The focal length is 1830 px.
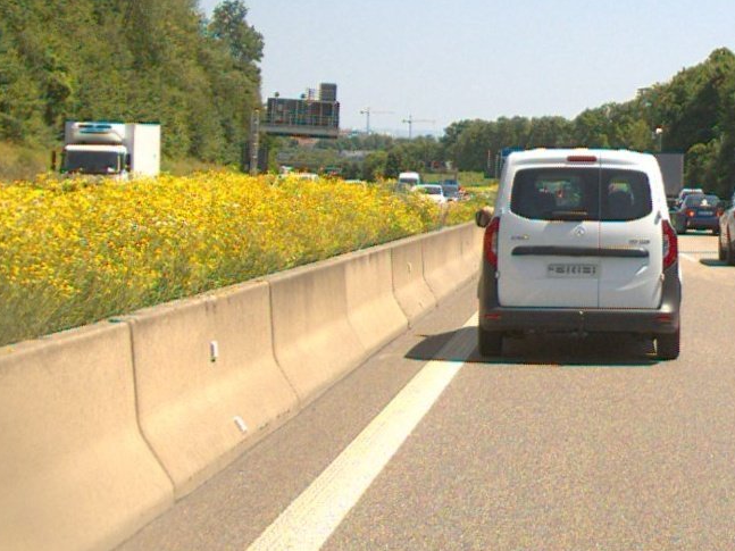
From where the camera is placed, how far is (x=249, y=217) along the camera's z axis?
47.4 ft

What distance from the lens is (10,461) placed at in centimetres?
701

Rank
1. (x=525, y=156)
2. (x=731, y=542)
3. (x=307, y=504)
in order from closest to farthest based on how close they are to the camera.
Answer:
(x=731, y=542) < (x=307, y=504) < (x=525, y=156)

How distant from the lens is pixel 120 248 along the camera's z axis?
387 inches

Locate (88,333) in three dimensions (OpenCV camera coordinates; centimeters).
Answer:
(-121, 24, 845)

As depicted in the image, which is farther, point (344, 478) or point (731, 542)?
point (344, 478)

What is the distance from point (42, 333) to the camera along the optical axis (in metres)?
7.82

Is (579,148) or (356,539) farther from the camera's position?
(579,148)

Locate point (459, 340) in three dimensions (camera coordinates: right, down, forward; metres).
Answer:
(0.91, 0.60, 18.15)

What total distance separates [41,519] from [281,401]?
4.56 meters

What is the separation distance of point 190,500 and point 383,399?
167 inches

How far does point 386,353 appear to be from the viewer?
1672 cm

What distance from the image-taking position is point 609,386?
1413 centimetres

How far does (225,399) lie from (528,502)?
224cm

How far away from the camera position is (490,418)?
1222 centimetres

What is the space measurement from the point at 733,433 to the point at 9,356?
5.42 metres

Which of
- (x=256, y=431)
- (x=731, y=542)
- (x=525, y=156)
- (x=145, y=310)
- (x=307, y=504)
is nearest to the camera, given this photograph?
(x=731, y=542)

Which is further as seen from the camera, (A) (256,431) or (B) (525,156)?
(B) (525,156)

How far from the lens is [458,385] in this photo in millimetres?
14157

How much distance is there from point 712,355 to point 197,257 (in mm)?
7651

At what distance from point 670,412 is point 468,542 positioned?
15.2 ft

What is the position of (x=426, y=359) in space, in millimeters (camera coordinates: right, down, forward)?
(525, 695, 16166)

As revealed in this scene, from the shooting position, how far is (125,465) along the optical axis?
8341 millimetres
